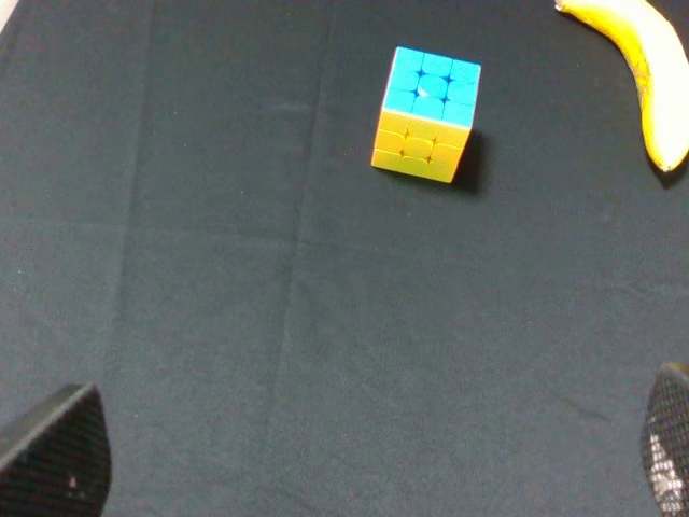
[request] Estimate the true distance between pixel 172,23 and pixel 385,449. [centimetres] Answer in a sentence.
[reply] The distance of pixel 172,23 from pixel 385,449 is about 34.9 cm.
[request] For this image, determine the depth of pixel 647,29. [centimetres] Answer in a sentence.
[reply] From the lens, pixel 647,29 is about 51.1 cm away.
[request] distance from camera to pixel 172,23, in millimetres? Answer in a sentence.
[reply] Seen from the camera, pixel 172,23 lies at a depth of 497 mm.
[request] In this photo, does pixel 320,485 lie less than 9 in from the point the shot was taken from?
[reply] No.
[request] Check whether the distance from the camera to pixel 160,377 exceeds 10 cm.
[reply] Yes.
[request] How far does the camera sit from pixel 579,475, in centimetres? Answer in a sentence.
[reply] Measured from the camera, pixel 579,475 is 35.4 cm away.
